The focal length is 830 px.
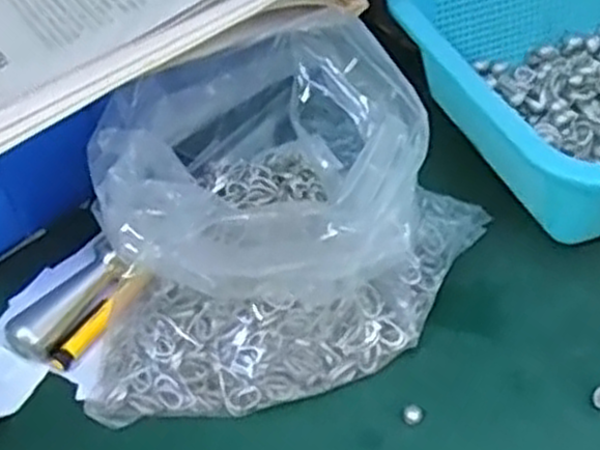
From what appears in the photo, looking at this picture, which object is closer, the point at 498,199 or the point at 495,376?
the point at 495,376

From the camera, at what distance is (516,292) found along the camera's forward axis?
0.392m

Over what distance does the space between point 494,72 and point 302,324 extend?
0.220 m

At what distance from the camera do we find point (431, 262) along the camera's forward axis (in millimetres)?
389

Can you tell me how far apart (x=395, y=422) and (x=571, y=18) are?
0.942 ft

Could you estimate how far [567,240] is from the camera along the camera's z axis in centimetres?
40.5

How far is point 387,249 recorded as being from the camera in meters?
0.333

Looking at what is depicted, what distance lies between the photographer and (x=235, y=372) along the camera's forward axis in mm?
354

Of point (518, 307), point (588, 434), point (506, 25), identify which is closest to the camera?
point (588, 434)

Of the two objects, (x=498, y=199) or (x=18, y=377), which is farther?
(x=498, y=199)

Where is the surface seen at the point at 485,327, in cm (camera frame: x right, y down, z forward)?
(8.3, 4.6, 37.7)

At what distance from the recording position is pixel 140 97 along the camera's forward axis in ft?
1.291

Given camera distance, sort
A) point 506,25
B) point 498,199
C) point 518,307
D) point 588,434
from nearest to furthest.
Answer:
point 588,434 < point 518,307 < point 498,199 < point 506,25

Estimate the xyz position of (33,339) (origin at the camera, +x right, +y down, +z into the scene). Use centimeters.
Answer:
(-12.0, 5.2, 36.7)

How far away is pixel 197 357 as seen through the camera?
355mm

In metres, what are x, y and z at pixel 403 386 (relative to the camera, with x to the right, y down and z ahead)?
(0.044, 0.069, 0.357)

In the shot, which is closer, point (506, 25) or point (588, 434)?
point (588, 434)

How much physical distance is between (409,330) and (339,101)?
0.106 m

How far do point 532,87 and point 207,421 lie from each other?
0.269m

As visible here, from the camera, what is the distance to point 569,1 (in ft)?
1.646

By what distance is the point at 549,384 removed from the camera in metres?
0.358

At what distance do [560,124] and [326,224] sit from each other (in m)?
0.207
